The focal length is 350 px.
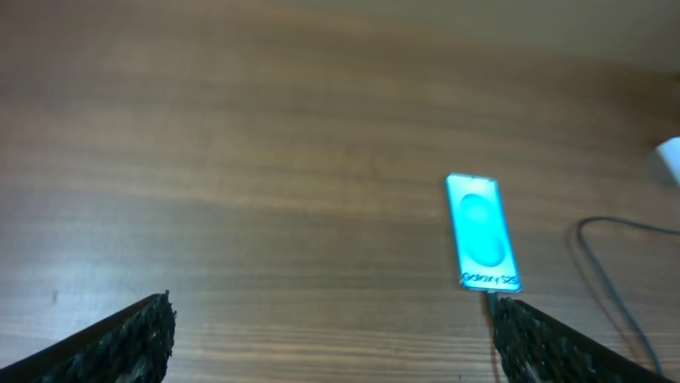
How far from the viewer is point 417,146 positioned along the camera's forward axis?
0.46 m

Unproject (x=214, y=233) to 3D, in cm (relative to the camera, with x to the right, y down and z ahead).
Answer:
(-12.6, 4.1, 34.4)

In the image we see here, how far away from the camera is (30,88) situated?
389 millimetres

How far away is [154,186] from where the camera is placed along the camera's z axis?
14.07 inches

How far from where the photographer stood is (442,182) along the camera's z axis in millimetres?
433

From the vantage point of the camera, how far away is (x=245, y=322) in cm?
30.9

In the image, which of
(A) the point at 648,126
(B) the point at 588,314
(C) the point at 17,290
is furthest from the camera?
(A) the point at 648,126

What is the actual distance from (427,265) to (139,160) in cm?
33.0

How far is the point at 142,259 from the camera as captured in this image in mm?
319

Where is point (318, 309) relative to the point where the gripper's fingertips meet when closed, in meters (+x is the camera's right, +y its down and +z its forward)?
(-0.020, 0.076, 0.232)

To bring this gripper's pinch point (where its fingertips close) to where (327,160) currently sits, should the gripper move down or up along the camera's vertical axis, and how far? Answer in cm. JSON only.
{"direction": "up", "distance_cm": 7.3}

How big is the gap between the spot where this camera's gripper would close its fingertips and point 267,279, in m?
0.25

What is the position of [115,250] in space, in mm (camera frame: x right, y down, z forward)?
(-209, 54, 318)

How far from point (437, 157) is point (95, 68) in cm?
44.3

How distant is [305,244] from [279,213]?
0.144 feet

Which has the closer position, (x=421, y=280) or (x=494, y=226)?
(x=421, y=280)

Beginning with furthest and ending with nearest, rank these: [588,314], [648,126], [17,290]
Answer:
[648,126], [588,314], [17,290]

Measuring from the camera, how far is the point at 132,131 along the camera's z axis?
0.39 meters

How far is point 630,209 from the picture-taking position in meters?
0.47

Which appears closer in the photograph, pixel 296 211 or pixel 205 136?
pixel 296 211

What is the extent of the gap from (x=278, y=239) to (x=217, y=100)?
203 mm

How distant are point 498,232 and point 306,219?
22.7cm

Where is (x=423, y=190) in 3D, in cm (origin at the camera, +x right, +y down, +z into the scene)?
(10.1, -0.2, 42.1)

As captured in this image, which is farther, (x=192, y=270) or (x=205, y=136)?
(x=205, y=136)

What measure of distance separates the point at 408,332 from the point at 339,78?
34.7 cm

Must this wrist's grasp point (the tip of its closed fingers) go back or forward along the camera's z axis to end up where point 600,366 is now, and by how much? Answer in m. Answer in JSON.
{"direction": "back", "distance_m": 0.033}

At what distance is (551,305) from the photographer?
0.38 metres
